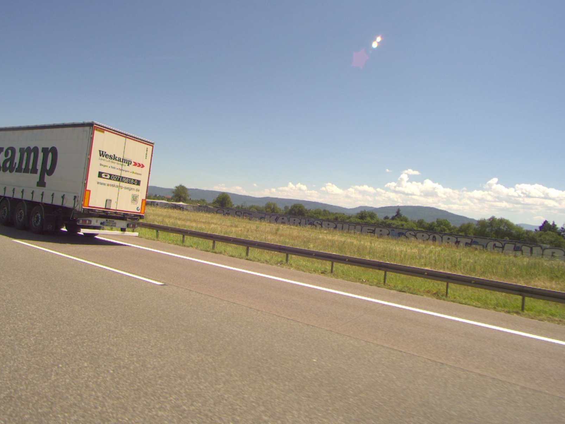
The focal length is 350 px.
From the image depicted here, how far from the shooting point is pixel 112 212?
11.4 meters

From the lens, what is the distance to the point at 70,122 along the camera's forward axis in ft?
39.1

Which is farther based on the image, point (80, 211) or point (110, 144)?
point (80, 211)

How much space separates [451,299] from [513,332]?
286 centimetres

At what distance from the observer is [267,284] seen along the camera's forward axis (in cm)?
894

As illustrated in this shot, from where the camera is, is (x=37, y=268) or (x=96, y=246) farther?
(x=96, y=246)

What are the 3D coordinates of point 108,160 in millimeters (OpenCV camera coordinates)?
(-5545, -1573, 10898)

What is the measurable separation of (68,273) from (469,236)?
5673 centimetres

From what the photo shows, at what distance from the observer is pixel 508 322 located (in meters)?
8.53

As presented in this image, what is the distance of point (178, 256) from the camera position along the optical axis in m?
12.2

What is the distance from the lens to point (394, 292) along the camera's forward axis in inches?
427

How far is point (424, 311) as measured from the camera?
874 cm

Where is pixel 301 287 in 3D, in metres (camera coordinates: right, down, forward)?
(0.50, 1.95, 9.30)

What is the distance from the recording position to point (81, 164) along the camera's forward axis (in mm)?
11521

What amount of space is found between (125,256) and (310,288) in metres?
5.64

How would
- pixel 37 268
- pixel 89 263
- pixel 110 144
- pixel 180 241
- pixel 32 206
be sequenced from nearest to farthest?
pixel 37 268 → pixel 89 263 → pixel 110 144 → pixel 32 206 → pixel 180 241

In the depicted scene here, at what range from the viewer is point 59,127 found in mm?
12336

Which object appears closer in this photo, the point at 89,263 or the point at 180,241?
the point at 89,263

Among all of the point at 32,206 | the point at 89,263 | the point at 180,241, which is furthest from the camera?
the point at 180,241

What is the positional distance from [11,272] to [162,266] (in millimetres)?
3607

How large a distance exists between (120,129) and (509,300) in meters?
14.3

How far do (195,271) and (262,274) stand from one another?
218 centimetres

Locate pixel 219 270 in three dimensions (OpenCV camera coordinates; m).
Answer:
(-1.88, 1.68, 10.27)
